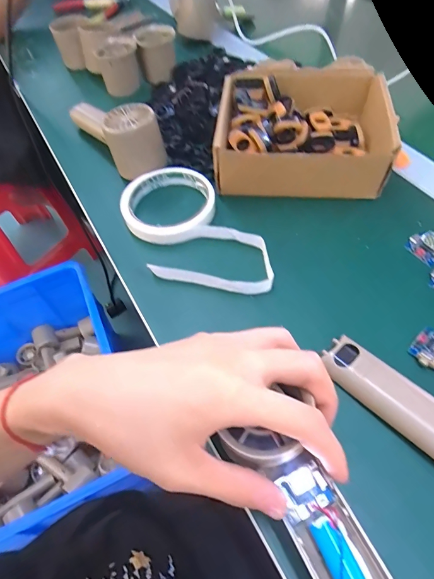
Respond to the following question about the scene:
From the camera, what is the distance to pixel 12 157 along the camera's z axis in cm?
76.2

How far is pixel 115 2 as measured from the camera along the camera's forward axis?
675 millimetres

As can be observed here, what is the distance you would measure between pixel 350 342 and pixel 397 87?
1071 mm

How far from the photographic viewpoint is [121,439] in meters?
0.18

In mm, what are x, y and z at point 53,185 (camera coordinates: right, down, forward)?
(-403, -256, 893)

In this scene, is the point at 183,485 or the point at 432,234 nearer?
the point at 183,485

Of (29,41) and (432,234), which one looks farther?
(29,41)

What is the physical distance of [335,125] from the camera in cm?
41.1

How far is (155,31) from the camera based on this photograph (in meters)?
0.49

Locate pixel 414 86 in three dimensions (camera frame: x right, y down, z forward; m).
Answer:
(0.571, -0.588, 1.047)

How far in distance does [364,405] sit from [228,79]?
355mm

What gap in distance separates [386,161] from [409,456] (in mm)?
243

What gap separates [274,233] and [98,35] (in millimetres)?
411

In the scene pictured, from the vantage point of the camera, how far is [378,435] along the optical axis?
244 millimetres

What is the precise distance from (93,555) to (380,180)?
419 millimetres

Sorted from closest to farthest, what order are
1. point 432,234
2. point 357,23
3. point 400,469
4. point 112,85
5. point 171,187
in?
point 400,469
point 432,234
point 171,187
point 112,85
point 357,23

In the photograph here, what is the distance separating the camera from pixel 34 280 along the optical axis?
0.80 metres

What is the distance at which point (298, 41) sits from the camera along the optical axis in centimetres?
46.9

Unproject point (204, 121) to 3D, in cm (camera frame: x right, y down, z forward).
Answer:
(-1.4, -19.6, 42.2)

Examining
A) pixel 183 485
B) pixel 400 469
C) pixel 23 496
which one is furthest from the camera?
pixel 23 496

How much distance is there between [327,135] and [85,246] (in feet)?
3.04

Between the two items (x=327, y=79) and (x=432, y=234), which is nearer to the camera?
(x=432, y=234)

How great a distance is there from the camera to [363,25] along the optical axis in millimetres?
1200
